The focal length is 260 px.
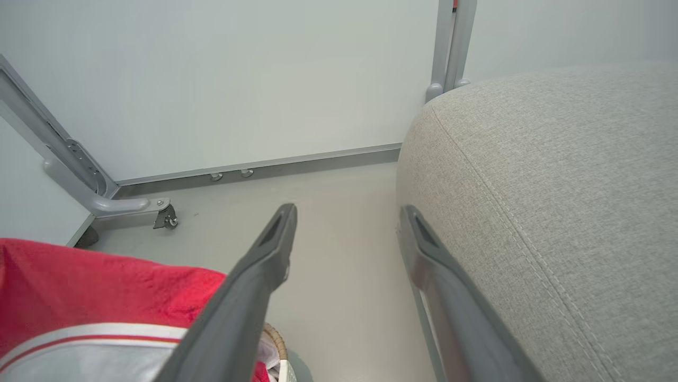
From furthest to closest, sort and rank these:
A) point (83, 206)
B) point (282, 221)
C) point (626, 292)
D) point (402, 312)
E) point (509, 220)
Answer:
point (83, 206) > point (402, 312) > point (509, 220) > point (626, 292) > point (282, 221)

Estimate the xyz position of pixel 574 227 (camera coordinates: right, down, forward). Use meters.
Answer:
(0.170, 0.027, 0.182)

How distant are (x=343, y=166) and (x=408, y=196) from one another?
439mm

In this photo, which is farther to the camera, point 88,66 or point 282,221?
point 88,66

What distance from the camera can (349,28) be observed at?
0.535 metres

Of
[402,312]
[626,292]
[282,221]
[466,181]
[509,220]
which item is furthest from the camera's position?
[402,312]

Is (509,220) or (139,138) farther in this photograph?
(139,138)

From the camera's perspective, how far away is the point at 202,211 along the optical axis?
742 mm

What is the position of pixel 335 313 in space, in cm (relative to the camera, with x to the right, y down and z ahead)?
(-0.6, 23.3, 49.1)

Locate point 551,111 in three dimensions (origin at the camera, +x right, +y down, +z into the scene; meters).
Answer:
(0.223, -0.082, 0.266)

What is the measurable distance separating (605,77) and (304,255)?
22.52 inches

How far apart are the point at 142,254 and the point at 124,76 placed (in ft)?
1.405

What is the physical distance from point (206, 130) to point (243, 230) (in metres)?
0.277

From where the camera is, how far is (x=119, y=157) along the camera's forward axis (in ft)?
2.324

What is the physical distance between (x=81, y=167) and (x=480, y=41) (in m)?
1.058

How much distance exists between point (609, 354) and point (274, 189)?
0.726 meters

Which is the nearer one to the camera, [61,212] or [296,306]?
[296,306]

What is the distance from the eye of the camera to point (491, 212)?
22.8cm

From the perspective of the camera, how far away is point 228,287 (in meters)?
0.071

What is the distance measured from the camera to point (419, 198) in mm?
340

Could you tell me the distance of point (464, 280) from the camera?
0.072 m

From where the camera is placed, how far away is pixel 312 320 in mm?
488

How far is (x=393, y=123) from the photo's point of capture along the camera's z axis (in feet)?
2.262
